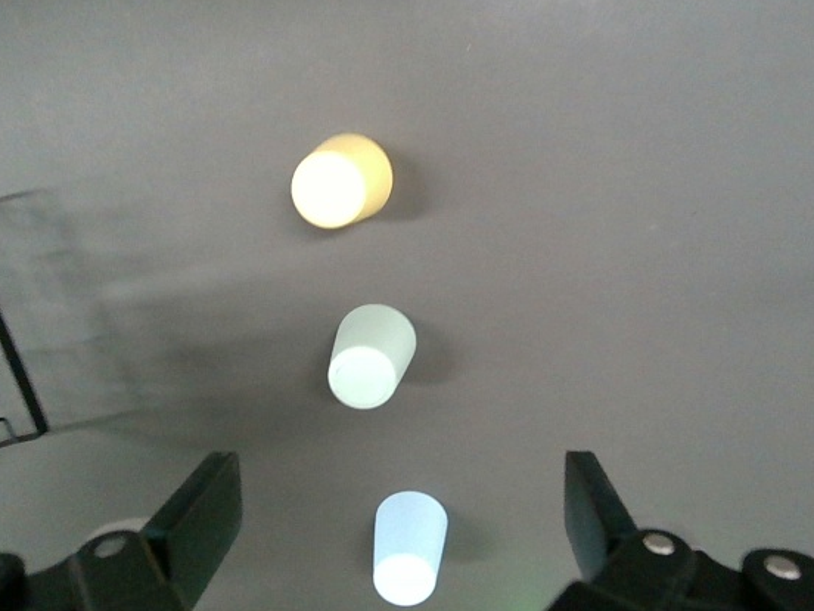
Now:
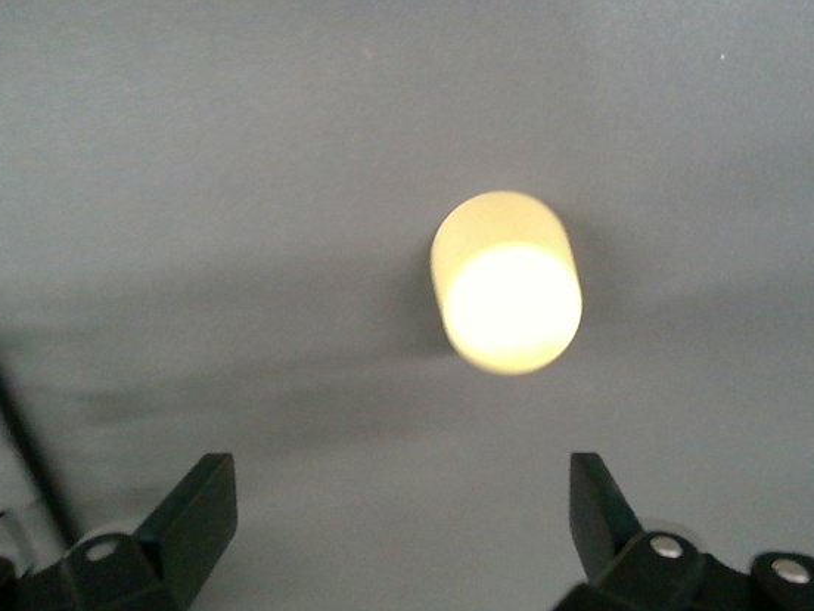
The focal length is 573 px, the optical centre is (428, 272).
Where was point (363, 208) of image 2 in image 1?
[261, 148]
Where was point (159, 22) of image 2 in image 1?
[135, 38]
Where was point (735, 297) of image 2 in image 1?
[498, 199]
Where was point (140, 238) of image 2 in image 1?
[128, 170]
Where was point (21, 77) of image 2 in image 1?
[55, 73]
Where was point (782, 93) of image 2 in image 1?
[508, 68]
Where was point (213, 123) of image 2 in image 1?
[168, 97]
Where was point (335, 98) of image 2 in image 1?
[240, 80]
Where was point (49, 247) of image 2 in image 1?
[72, 177]
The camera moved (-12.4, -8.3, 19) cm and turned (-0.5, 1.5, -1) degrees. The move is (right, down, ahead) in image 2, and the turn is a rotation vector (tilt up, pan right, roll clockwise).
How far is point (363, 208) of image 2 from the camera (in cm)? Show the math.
In image 1: (261, 148)
Lens distortion: small
Without the rotation = (261, 148) rotated by (0.5, -1.5, 1) degrees = (247, 139)
Shift in x = 247 - 363 = -116 px
Pixels from centre = 247 - 428 = -181 px
Depth = (focal length * move right - pixels from centre * move ahead) / shift = (573 * (-12.4) - (-181) * 19) / (-116) = (-7105.2 - (-3439)) / (-116) = -3666.2 / (-116) = 31.6 cm
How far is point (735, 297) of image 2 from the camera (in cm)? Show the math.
In image 1: (498, 199)
Lens distortion: small
Without the rotation = (498, 199) rotated by (0.5, -1.5, 1) degrees = (484, 195)
Shift in x = 484 - 735 = -251 px
Pixels from centre = 484 - 428 = 56 px
Depth = (focal length * move right - pixels from centre * move ahead) / shift = (573 * (-12.4) - 56 * 19) / (-251) = (-7105.2 - 1064) / (-251) = -8169.2 / (-251) = 32.5 cm
